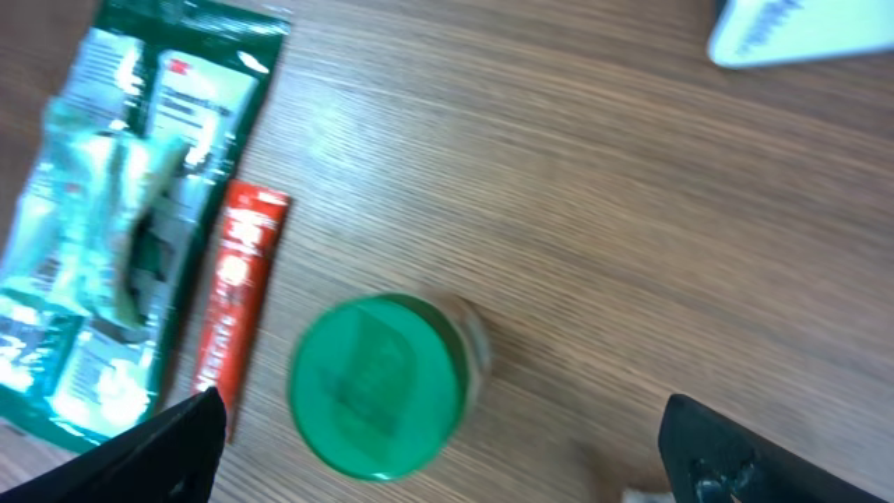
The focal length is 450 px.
Holding the gripper still, which way must the green glove package be shifted, left or right as the camera sees it, to end up at the gripper?
right
Quick one, camera's view: which side of the green glove package is closer to the gripper, right or left?
right
Measuring in pixels up from the bottom edge of the photo, is the green glove package at a lesser height than the packet at [256, 207]?
no
